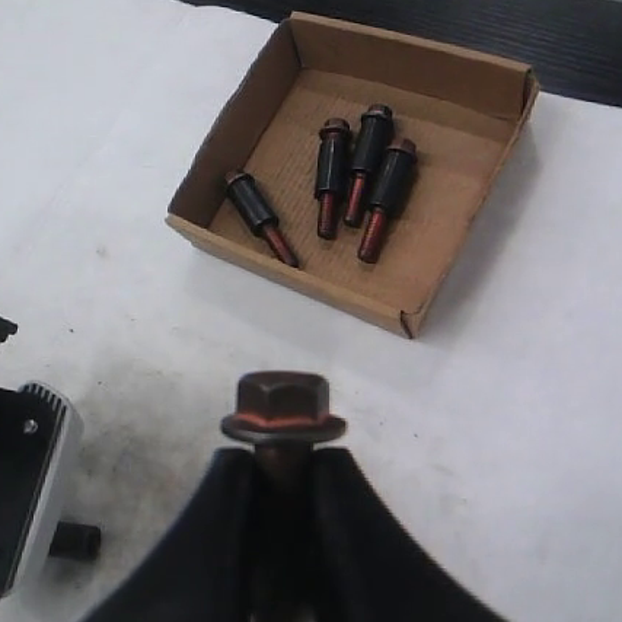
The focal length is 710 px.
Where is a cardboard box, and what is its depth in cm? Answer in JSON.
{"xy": [462, 101], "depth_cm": 42.0}
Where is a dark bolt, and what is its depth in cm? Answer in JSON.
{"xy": [375, 136], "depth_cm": 41.6}
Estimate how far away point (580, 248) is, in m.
0.375
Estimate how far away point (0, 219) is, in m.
0.497
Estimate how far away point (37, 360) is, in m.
0.444
